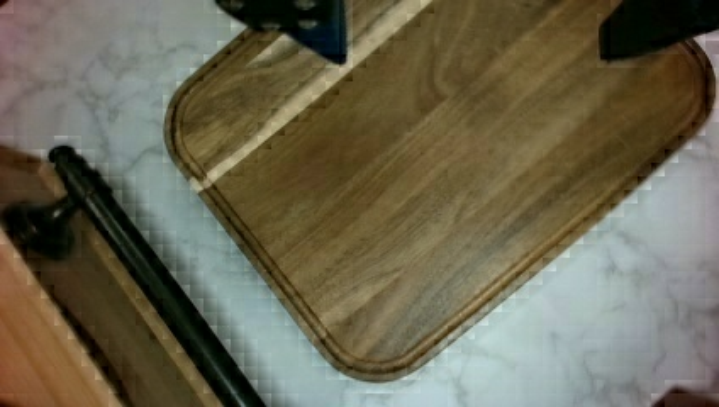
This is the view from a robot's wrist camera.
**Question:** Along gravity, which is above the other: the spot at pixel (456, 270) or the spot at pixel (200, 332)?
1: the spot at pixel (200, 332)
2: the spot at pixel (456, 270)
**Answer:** 1

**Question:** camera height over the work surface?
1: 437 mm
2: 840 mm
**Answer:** 1

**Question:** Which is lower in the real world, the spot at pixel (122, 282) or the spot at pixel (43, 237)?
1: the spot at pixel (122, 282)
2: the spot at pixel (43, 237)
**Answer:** 1

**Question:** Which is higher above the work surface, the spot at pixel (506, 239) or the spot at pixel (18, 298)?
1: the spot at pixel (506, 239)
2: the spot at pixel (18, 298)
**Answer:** 2

